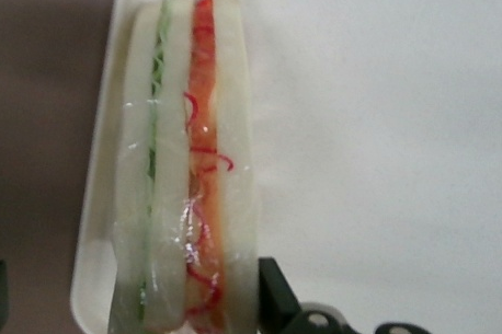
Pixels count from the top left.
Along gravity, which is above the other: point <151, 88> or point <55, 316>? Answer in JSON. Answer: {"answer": "point <151, 88>"}
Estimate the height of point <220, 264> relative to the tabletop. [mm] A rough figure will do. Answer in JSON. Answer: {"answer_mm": 97}
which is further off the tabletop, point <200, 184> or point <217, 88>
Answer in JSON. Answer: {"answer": "point <200, 184>"}
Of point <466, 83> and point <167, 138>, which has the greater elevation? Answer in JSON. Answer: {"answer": "point <167, 138>"}
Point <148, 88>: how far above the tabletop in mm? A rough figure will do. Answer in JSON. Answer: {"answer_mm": 62}
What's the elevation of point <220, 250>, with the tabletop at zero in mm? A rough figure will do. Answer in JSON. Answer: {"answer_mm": 95}
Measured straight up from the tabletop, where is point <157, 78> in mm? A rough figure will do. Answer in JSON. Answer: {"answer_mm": 60}
